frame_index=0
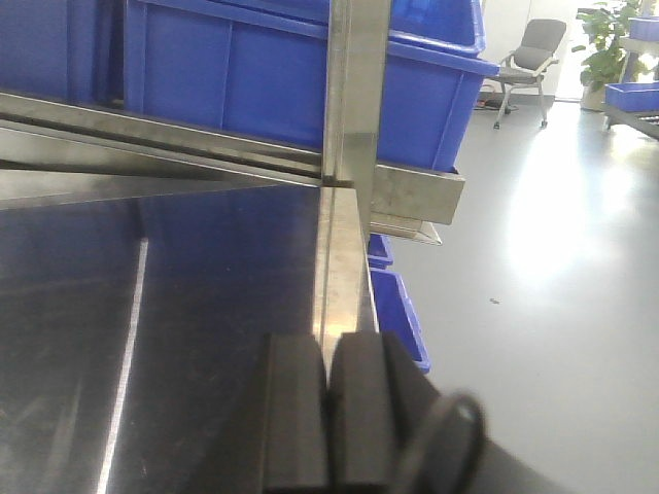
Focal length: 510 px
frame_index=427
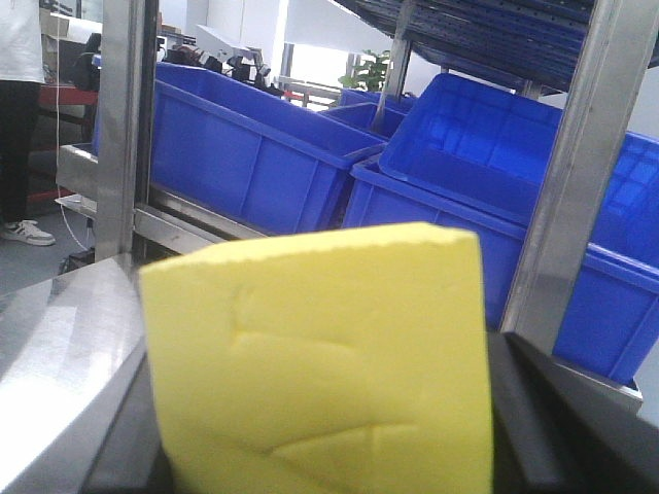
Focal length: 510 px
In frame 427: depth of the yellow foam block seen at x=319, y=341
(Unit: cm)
7.6
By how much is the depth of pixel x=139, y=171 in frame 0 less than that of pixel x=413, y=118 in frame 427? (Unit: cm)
21.2
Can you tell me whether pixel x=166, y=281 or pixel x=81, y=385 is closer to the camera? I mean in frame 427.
pixel x=166, y=281
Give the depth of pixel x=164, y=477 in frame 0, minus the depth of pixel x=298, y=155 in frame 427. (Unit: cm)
-53.2
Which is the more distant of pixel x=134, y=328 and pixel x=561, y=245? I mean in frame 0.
pixel x=561, y=245
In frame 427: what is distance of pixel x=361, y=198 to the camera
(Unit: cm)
73.5
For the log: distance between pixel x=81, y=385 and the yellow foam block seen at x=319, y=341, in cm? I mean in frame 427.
48.4
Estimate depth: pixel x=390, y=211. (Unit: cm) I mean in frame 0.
68.1
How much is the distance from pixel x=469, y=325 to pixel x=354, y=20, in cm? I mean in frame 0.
157.6
